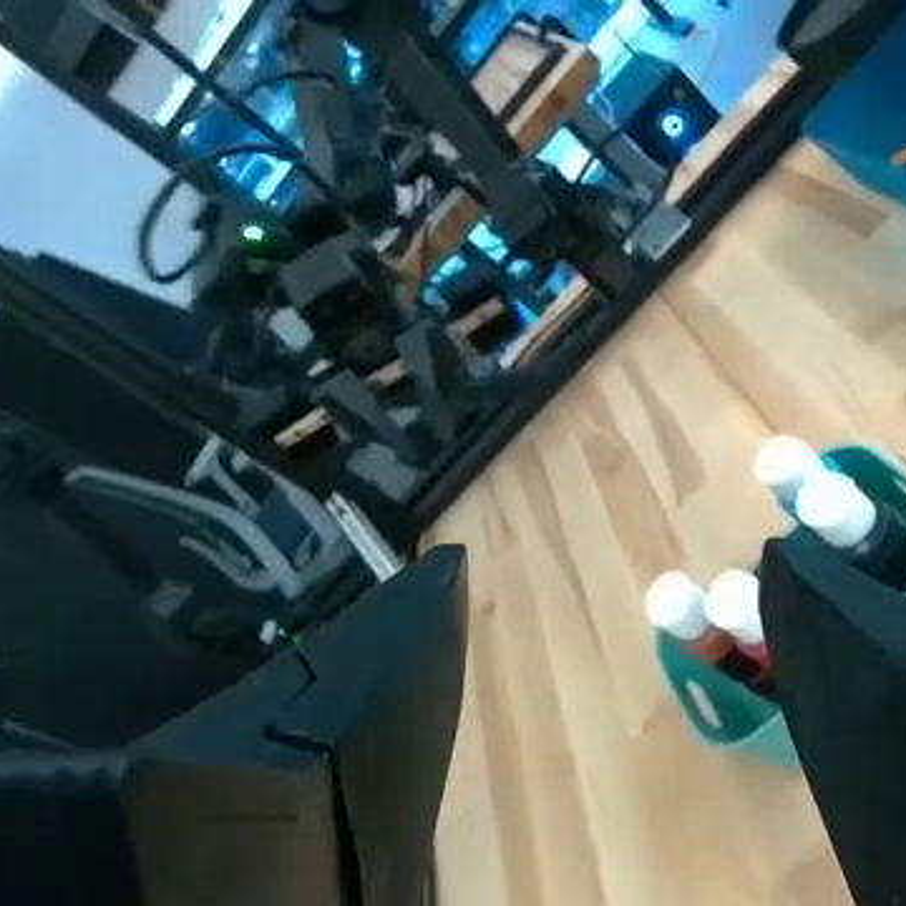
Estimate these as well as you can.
Q: fingertip offset to the teal tray at column 741, row 728 in gripper frame, in centimetres? Positive means right and up and forward.
=> (+8.2, -22.2, +23.8)
